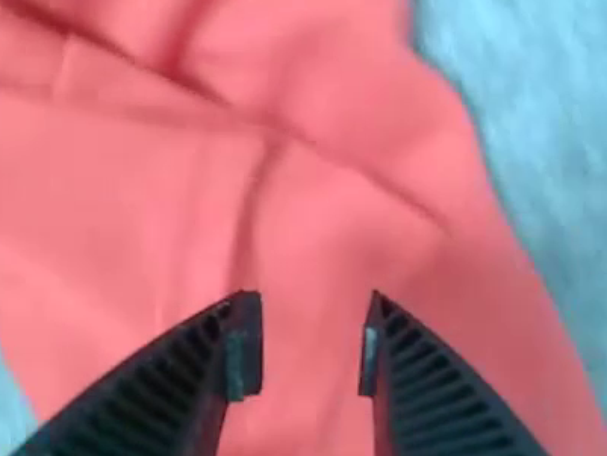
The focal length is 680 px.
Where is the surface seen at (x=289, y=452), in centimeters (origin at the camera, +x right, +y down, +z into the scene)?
(-0.4, 6.4, 19.8)

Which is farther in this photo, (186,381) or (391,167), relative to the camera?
(391,167)

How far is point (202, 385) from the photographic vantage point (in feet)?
0.349

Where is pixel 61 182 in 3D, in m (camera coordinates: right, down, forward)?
(-0.059, -0.011, 0.167)

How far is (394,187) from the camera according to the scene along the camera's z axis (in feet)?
0.573

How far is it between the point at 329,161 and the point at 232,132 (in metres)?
0.025

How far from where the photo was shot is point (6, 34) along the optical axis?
152 millimetres

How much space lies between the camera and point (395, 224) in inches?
6.98

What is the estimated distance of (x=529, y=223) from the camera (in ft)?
0.598

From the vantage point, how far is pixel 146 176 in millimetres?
168

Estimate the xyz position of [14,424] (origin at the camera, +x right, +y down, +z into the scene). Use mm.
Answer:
(-79, 54, 189)

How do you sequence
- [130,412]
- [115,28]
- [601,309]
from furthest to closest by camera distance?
1. [601,309]
2. [115,28]
3. [130,412]

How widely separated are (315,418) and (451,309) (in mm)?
50

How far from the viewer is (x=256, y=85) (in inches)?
6.42

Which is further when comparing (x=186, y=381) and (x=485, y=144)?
(x=485, y=144)

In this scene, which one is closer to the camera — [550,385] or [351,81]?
[351,81]

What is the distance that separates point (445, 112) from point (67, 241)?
0.329 ft

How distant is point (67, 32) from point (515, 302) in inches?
5.30

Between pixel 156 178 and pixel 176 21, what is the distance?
0.124 feet

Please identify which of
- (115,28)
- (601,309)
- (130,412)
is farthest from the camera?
(601,309)

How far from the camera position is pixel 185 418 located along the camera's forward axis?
0.099m

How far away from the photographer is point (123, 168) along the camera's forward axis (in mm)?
167
